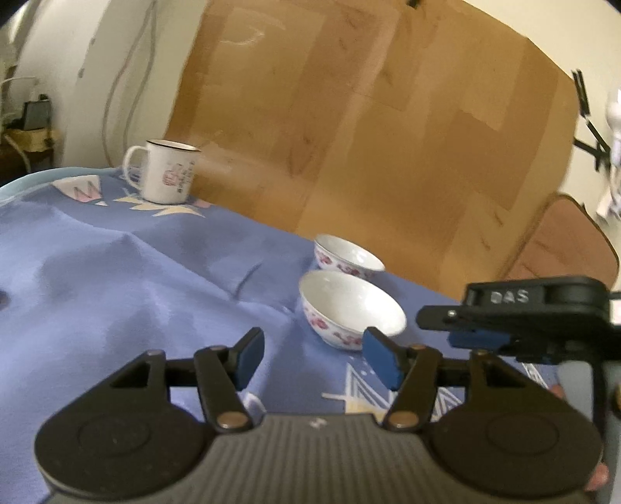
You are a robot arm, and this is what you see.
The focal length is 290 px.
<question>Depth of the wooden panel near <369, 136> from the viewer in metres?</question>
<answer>0.436</answer>
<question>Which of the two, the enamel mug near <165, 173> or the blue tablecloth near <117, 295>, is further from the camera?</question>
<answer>enamel mug</answer>
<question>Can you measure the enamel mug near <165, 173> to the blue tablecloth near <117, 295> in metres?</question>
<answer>0.239</answer>
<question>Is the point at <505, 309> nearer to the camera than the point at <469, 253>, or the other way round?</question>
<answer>point at <505, 309></answer>
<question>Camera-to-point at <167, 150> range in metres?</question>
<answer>0.332</answer>
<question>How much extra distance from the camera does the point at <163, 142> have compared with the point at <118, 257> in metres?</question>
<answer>0.193</answer>
